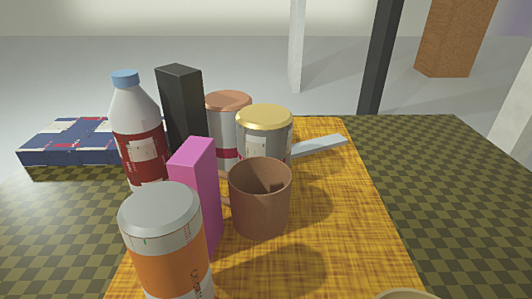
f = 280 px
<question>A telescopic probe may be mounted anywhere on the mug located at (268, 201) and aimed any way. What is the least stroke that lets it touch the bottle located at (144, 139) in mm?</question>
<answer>68 mm</answer>
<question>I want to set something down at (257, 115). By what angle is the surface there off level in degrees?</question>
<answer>0 degrees</answer>
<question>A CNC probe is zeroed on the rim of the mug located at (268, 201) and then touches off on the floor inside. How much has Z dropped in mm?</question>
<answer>69 mm</answer>
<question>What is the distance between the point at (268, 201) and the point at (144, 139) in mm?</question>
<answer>176 mm</answer>
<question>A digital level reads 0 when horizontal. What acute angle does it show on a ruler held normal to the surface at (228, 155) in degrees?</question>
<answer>0 degrees</answer>
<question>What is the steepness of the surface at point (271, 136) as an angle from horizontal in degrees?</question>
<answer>90 degrees</answer>
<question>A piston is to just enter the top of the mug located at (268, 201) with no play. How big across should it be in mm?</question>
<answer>69 mm</answer>
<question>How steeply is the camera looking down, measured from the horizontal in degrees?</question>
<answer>32 degrees</answer>
